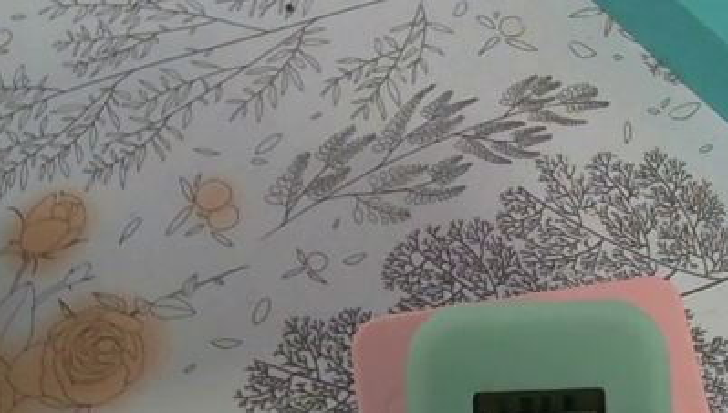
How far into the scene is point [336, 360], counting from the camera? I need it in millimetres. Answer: ~223 millimetres
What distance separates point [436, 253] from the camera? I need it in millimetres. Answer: ~230 millimetres
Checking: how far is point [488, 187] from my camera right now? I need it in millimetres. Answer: ~235 millimetres
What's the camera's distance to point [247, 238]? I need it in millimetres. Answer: ~237 millimetres
